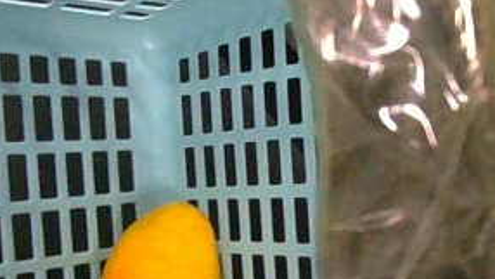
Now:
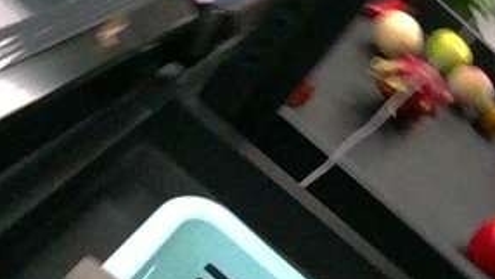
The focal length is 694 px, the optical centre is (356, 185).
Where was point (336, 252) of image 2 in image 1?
hidden
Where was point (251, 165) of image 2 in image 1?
out of view
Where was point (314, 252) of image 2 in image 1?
hidden
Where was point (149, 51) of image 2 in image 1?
out of view
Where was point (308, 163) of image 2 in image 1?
out of view
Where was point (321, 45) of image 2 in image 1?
out of view
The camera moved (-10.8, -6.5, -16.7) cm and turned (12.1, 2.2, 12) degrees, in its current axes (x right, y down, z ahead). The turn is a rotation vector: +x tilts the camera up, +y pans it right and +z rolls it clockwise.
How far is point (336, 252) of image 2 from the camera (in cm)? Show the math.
Match in image 1: hidden, so can't triangulate
Depth: about 75.6 cm
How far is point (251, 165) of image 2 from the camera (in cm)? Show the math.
Match in image 1: out of view, so can't triangulate
Depth: about 73.3 cm
